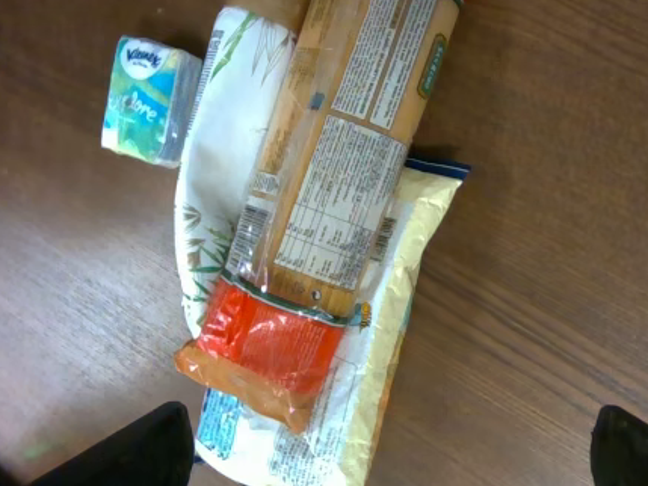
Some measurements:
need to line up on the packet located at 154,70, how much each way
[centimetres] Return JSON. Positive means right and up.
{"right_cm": -15.2, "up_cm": 4.7}

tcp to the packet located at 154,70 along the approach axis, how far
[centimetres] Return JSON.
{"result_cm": 25.8}

